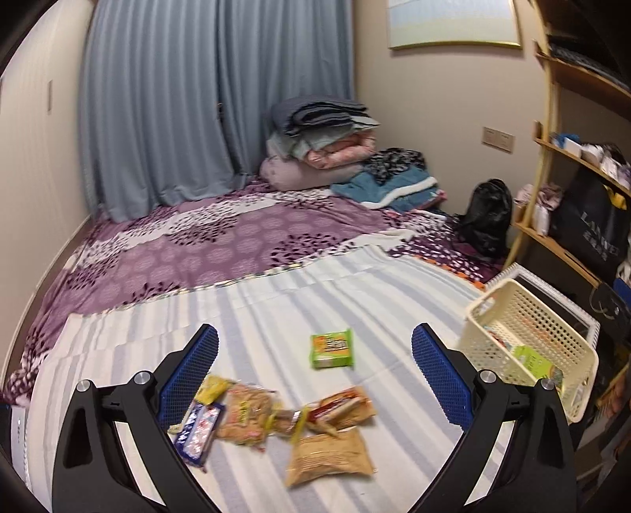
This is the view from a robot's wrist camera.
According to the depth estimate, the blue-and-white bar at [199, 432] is 244 millimetres from the camera.
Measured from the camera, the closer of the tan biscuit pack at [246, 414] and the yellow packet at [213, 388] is the tan biscuit pack.
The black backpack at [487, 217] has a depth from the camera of 782 millimetres.
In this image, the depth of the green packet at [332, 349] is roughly 379 millimetres.
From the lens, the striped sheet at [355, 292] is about 559 millimetres away.
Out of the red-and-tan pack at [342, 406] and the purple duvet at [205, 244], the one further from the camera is the purple duvet.
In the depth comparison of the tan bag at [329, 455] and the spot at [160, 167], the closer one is the tan bag at [329, 455].
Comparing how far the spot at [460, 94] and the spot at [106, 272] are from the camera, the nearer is the spot at [106, 272].
